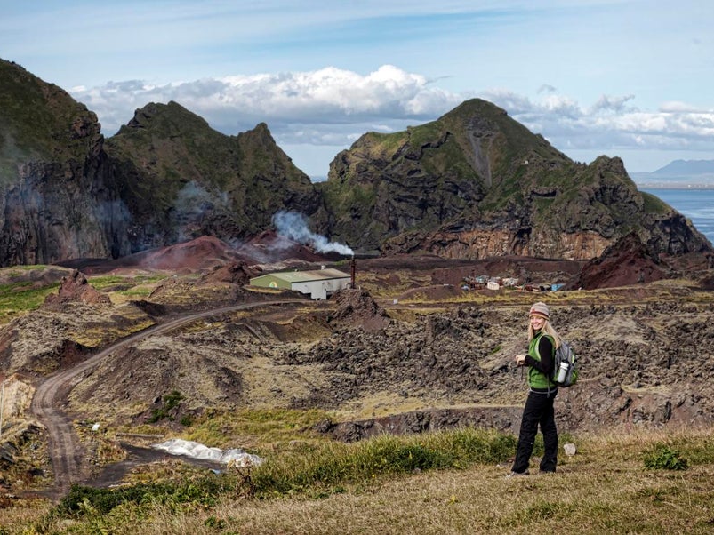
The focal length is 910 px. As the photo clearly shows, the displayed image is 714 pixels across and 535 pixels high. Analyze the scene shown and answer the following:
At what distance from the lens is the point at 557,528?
12658mm

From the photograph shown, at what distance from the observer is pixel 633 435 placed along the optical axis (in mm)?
20300

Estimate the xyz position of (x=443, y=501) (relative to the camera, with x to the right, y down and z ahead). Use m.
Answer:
(1.41, 3.83, 14.90)

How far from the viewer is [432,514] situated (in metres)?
14.0

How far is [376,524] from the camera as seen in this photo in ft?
45.3

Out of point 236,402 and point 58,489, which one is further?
point 236,402

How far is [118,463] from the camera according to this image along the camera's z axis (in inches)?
1786

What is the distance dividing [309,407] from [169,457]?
1223 centimetres

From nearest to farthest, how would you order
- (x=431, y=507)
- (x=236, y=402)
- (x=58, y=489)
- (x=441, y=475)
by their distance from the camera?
(x=431, y=507) → (x=441, y=475) → (x=58, y=489) → (x=236, y=402)

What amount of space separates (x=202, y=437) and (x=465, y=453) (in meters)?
34.7

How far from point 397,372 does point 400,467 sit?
45.8 metres

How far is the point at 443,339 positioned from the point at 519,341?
7949mm

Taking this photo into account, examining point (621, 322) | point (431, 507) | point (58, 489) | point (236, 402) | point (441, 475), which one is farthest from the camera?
point (621, 322)

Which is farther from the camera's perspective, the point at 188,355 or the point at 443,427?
the point at 188,355

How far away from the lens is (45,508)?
69.0 ft

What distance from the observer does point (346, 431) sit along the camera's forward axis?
50.7 meters

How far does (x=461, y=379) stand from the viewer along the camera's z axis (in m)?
58.6

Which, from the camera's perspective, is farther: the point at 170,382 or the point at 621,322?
the point at 621,322

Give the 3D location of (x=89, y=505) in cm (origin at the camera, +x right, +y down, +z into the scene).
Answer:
(-509, 453, 1735)

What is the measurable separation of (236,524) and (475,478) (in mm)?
4793

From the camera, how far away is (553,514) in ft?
43.7

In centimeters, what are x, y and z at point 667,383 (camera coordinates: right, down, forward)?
(1754, 656, 5147)

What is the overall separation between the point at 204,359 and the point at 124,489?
44591 mm
